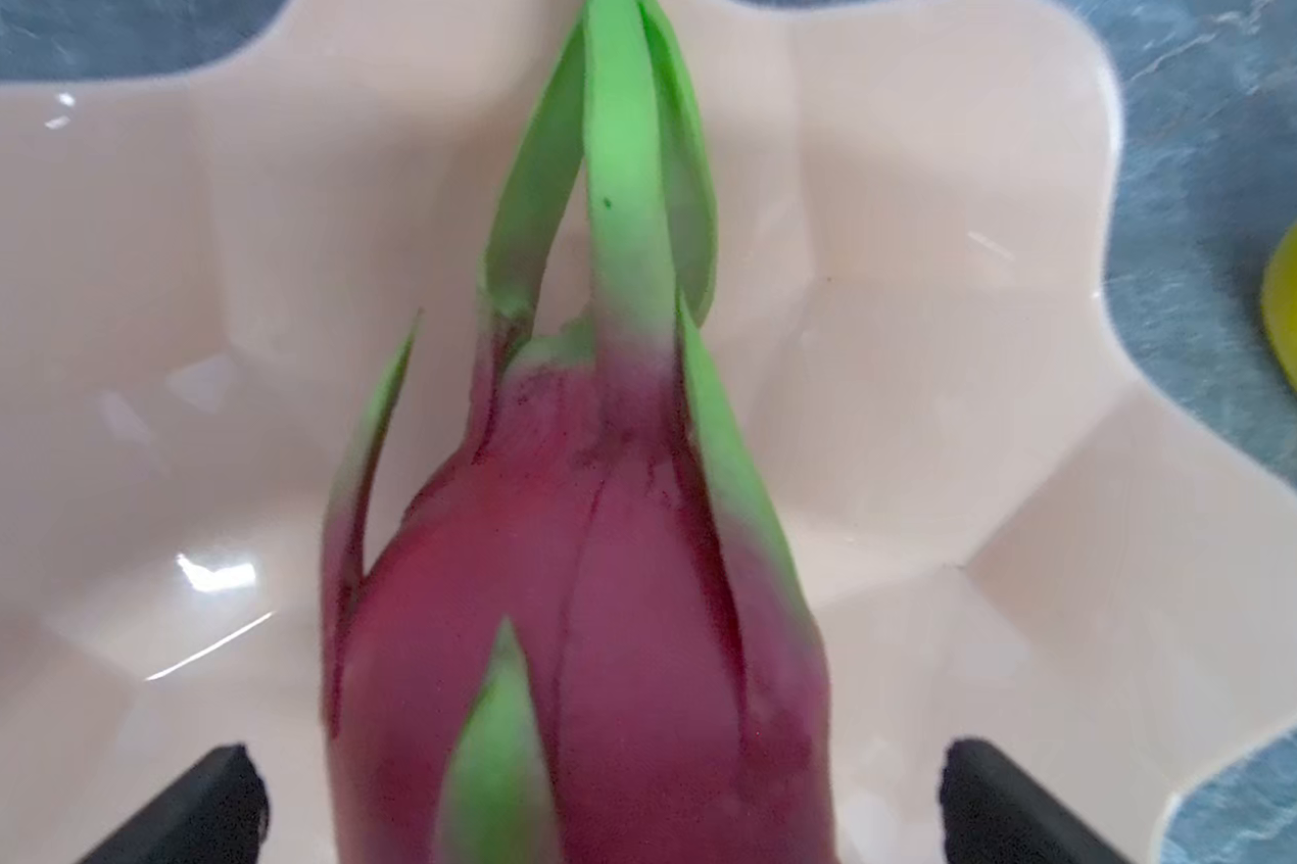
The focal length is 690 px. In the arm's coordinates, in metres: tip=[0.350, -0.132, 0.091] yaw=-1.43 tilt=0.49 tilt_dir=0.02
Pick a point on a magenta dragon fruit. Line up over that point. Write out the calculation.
Magenta dragon fruit: at (603, 622)
Going straight down, the gripper lands at: (575, 795)
Gap right in the picture ≈ 0.003 m
Gap up in the picture ≈ 0.022 m
Picture right, in the arm's axes = (cos(yaw), sin(yaw)) = (cos(-1.43), sin(-1.43)) = (0.140, -0.990)
Picture up, in the arm's axes = (-sin(yaw), cos(yaw)) = (0.990, 0.140)
Move = gap right × picture right + gap up × picture up = 0.003 × (0.140, -0.990) + 0.022 × (0.990, 0.140) = (0.022, 0.000) m
New position = tip + move = (0.350, -0.132) + (0.022, 0.000) = (0.372, -0.132) m
Distance to move = √(0.022² + 0.000²) = 0.022 m
Lined up already (within 0.02 m)? 0.022 ≥ 0.02, so no
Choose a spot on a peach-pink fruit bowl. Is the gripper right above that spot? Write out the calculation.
Peach-pink fruit bowl: at (18, 302)
Going straight down, the gripper lands at: (575, 795)
Gap right in the picture ≈ -0.093 m
Gap up in the picture ≈ 0.067 m
Picture right, in the arm's axes = (cos(yaw), sin(yaw)) = (cos(-1.43), sin(-1.43)) = (0.140, -0.990)
Picture up, in the arm's axes = (-sin(yaw), cos(yaw)) = (0.990, 0.140)
Move = gap right × picture right + gap up × picture up = -0.093 × (0.140, -0.990) + 0.067 × (0.990, 0.140) = (0.053, 0.101) m
New position = tip + move = (0.350, -0.132) + (0.053, 0.101) = (0.403, -0.031) m
Distance to move = √(0.053² + 0.101²) = 0.114 m
Lined up (within 0.02 m)? 0.114 ≥ 0.02, so no
